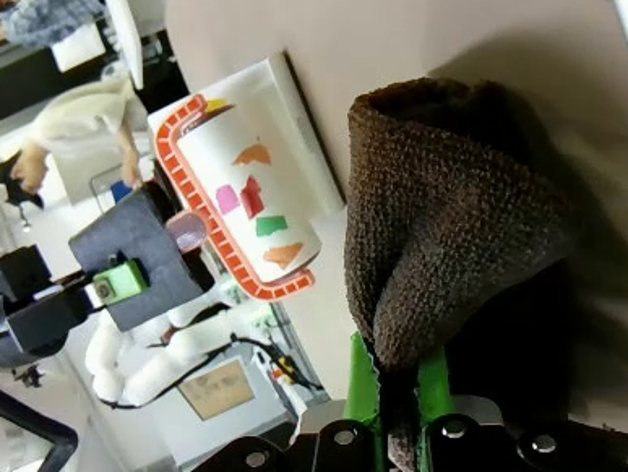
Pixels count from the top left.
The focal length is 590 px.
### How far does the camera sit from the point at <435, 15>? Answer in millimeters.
193 millimeters

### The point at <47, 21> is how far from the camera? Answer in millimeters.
3471 millimeters

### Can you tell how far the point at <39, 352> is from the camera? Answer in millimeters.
428 millimeters

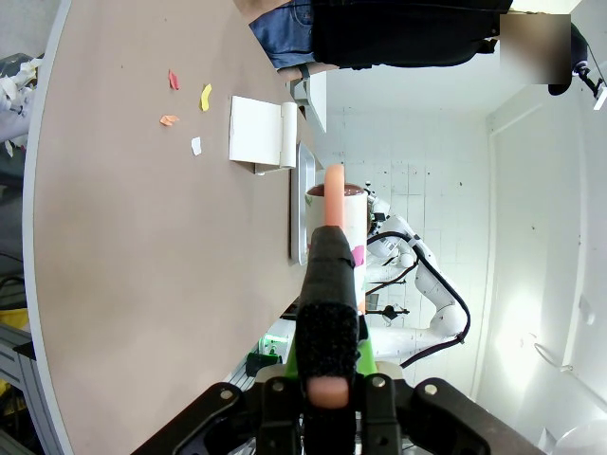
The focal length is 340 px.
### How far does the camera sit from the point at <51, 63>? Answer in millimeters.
167 millimeters

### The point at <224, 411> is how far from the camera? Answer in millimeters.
89 millimeters

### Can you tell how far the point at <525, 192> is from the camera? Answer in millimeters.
2750 millimeters

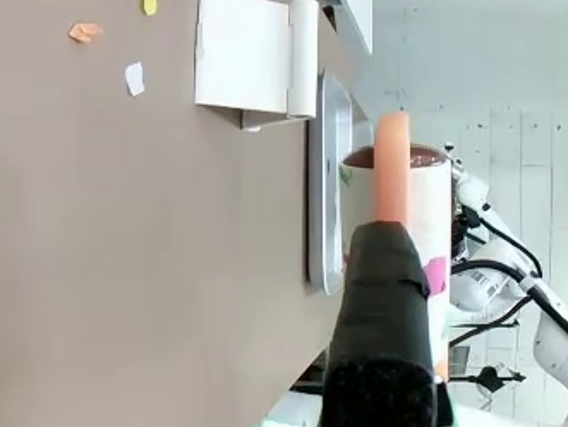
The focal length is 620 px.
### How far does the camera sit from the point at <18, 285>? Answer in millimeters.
289 millimeters

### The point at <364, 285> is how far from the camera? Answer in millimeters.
128 millimeters

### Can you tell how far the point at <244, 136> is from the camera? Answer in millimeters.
646 millimeters

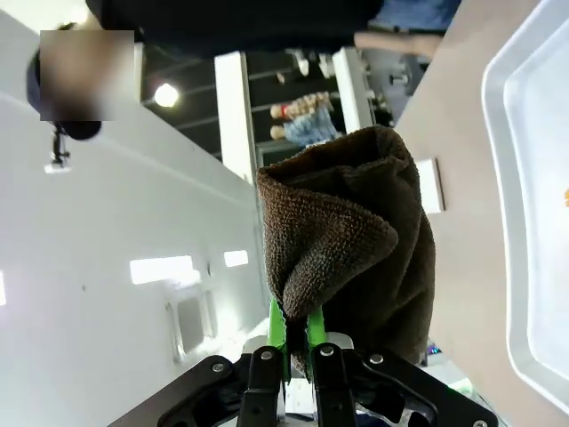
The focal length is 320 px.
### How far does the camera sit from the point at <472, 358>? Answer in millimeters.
484 millimeters

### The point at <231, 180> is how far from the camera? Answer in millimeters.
5219 millimeters

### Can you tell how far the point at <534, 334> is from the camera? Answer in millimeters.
280 millimeters

